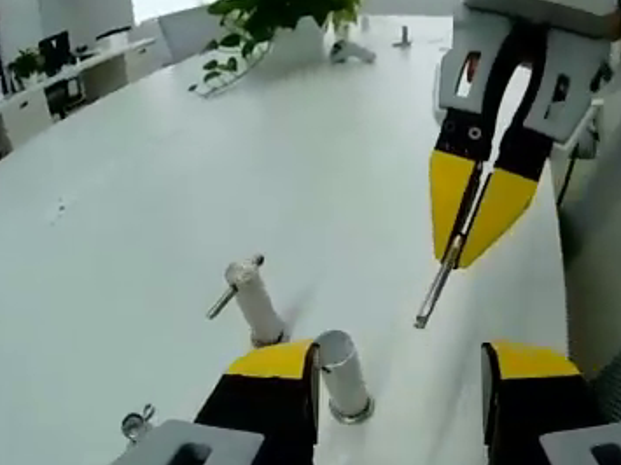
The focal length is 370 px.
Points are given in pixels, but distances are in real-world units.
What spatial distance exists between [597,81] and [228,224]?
32.3 cm

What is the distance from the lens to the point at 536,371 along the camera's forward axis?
0.084m

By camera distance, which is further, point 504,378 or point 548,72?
point 548,72

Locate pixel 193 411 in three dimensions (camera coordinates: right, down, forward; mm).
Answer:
(-79, 113, 208)

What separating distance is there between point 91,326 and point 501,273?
0.335 meters

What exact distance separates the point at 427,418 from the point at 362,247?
0.509 ft

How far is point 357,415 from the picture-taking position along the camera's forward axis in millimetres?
189

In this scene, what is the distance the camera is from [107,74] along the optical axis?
2.861 metres

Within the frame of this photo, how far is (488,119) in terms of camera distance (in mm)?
151

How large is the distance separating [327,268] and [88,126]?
758 millimetres

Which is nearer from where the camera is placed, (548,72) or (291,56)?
(548,72)

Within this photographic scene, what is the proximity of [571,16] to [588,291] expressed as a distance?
239 millimetres

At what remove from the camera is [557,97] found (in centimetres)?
13.1

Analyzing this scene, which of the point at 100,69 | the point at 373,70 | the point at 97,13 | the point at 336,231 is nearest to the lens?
the point at 336,231

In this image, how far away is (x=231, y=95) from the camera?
72.6 centimetres

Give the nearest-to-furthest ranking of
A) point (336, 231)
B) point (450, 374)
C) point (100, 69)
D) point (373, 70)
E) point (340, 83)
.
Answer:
point (450, 374) → point (336, 231) → point (340, 83) → point (373, 70) → point (100, 69)

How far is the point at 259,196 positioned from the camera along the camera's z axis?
39.0 cm

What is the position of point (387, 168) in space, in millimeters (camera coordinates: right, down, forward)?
(84, -70, 398)

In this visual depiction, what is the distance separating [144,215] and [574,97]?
0.410 m

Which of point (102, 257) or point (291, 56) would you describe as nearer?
point (102, 257)

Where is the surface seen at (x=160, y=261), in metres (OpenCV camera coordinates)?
(-0.142, 0.030, 0.327)

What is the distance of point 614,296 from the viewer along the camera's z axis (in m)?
0.217

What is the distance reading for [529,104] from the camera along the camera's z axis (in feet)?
0.451
